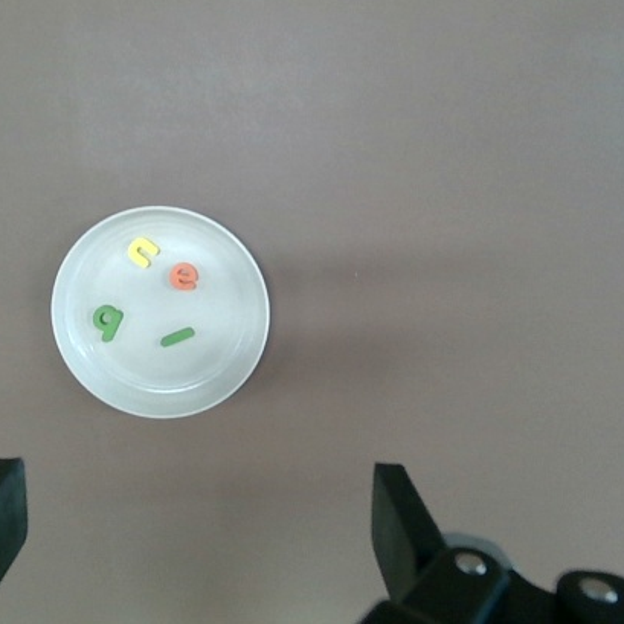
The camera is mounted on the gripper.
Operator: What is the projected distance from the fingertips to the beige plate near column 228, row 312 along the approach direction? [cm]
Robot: Approx. 39.0 cm.
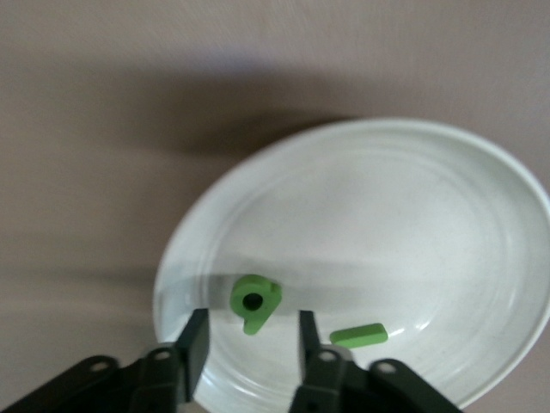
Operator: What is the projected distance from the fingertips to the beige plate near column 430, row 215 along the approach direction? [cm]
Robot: Approx. 0.7 cm.
